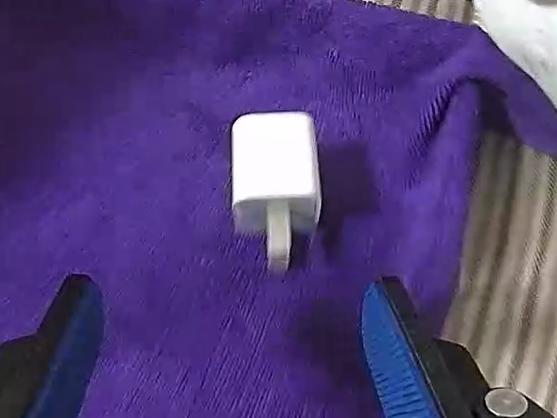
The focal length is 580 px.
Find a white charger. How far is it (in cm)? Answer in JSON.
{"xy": [276, 179], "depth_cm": 17.0}
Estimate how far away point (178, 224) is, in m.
0.194
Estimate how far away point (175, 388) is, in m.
0.165
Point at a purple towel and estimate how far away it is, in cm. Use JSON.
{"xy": [32, 158], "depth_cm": 21.4}
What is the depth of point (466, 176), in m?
0.160
